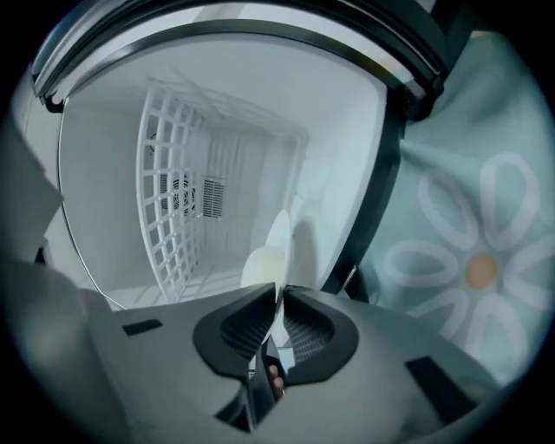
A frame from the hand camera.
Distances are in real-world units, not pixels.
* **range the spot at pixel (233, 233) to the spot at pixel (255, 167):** 0.166 m
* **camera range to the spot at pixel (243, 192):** 0.281 m
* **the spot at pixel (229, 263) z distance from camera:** 0.337 m
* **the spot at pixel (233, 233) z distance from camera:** 0.315 m
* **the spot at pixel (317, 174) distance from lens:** 0.151 m
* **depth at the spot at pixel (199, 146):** 0.223 m
